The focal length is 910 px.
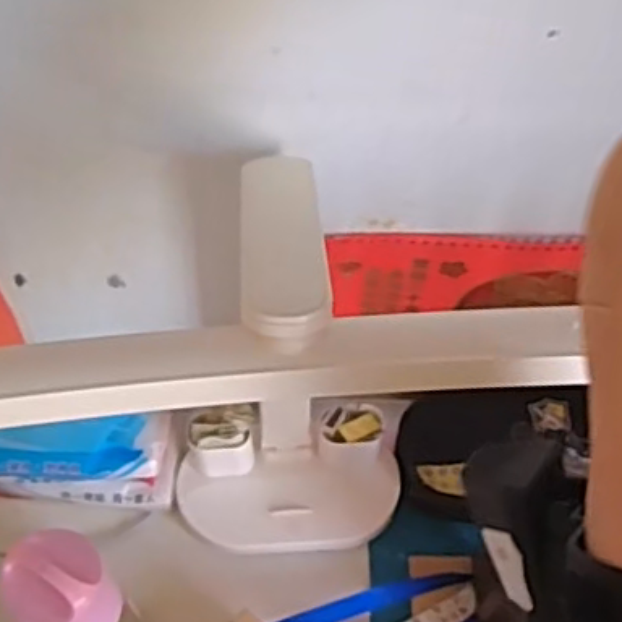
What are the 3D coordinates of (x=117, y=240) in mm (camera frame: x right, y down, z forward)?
(-122, -43, 566)

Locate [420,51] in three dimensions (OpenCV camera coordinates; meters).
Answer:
(0.052, -0.124, 0.450)

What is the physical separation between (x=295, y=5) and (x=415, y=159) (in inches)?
4.76

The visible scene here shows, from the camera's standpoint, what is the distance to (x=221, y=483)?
685mm

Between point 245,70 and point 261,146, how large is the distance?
5.4 centimetres

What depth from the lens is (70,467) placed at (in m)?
0.647

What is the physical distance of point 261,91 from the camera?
0.464 metres

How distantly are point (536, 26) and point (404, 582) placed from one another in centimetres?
40.2

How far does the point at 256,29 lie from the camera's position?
0.429 metres

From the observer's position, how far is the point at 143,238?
1.849ft

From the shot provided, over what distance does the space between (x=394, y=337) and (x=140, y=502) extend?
38.7cm

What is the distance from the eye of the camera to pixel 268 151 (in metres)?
0.498

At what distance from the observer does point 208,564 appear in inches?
26.88

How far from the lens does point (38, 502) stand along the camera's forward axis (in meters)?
0.680

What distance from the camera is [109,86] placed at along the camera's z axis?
1.501 feet

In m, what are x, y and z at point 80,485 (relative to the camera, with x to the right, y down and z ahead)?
(-0.173, 0.130, 0.659)
